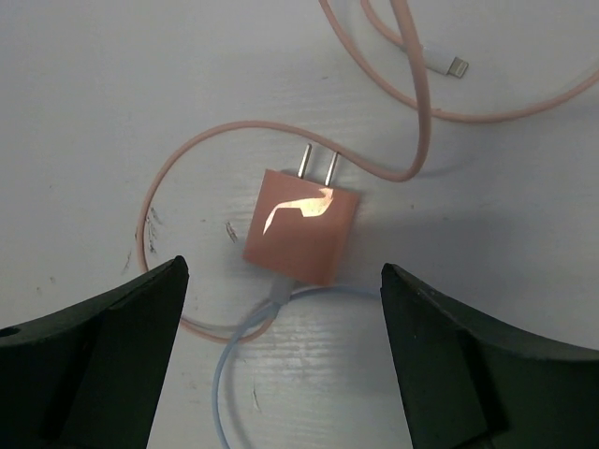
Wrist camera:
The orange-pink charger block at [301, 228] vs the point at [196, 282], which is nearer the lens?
the orange-pink charger block at [301, 228]
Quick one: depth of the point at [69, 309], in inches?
3.7 inches
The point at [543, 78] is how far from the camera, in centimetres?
14.8 centimetres
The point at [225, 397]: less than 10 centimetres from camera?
no
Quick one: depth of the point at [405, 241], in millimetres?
166 millimetres
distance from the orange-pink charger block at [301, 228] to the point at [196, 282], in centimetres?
7.4 centimetres
